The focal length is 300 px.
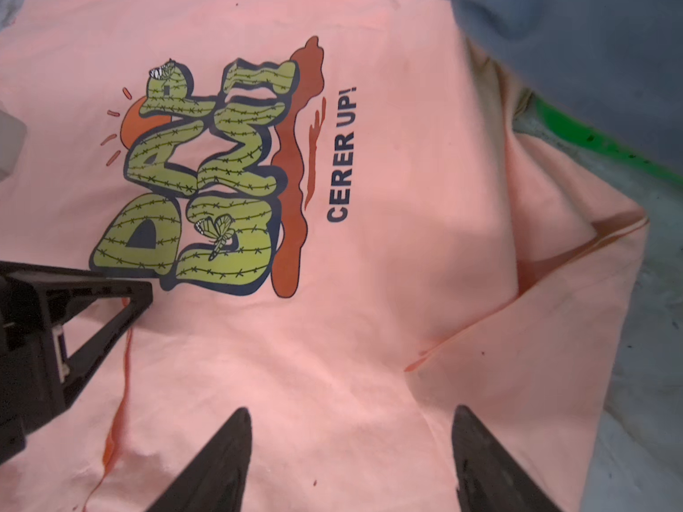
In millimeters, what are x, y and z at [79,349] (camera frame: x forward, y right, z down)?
(173, -146, 49)

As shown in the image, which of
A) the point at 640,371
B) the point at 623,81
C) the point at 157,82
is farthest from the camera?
the point at 157,82

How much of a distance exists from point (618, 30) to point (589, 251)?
0.11 m

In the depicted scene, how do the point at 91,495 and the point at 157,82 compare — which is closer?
the point at 91,495

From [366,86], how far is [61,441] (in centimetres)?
31.9

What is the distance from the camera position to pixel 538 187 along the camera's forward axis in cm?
16.8

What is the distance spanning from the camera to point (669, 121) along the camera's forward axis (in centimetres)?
8.4

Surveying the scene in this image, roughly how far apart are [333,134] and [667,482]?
25.7 centimetres

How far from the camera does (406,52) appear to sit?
0.735 feet

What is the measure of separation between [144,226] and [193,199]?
4.5 cm

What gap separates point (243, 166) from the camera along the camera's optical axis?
235mm

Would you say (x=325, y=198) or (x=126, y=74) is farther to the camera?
(x=126, y=74)

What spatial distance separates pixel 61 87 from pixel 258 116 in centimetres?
23.2

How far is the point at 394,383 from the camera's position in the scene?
172mm

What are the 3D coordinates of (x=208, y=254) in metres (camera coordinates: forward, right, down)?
(0.221, -0.096, -0.001)

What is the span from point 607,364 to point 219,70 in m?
0.34

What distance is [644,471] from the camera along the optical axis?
138 mm

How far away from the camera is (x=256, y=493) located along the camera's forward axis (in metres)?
0.17

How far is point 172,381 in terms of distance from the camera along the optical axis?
8.00 inches

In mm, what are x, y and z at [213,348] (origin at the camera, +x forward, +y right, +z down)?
(202, -84, 57)

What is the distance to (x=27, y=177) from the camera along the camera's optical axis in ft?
0.94

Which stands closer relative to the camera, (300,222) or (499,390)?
(499,390)

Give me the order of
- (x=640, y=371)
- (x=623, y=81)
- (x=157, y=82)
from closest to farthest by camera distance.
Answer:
(x=623, y=81) → (x=640, y=371) → (x=157, y=82)
